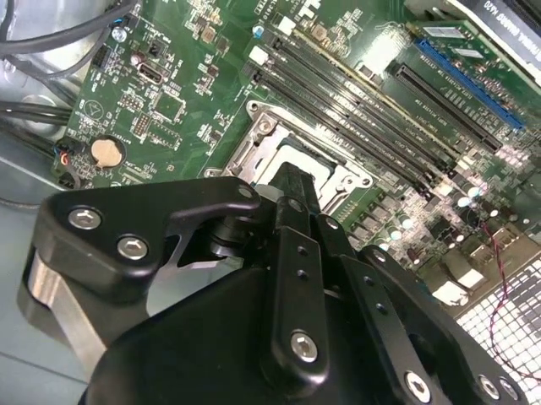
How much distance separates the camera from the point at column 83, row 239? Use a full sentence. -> In this image, the depth of the point at column 83, row 239 is roughly 6.5 centimetres.
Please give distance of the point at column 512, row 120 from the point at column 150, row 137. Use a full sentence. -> The distance separating the point at column 512, row 120 and the point at column 150, row 137 is roughly 23.4 centimetres.
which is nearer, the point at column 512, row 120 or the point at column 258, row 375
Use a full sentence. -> When the point at column 512, row 120 and the point at column 258, row 375 are compared by distance to the camera, the closer is the point at column 258, row 375.
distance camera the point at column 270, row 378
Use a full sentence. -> Judging by eye, the point at column 270, row 378 is 6.0 centimetres from the camera.
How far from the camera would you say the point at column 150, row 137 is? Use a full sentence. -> The range from the camera to the point at column 150, row 137 is 22.5 centimetres.
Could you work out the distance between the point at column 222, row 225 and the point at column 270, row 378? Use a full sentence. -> The distance separating the point at column 222, row 225 and the point at column 270, row 378 is roughly 5.5 centimetres.
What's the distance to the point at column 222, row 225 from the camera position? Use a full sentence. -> The distance between the lens and the point at column 222, row 225 is 10.7 centimetres.
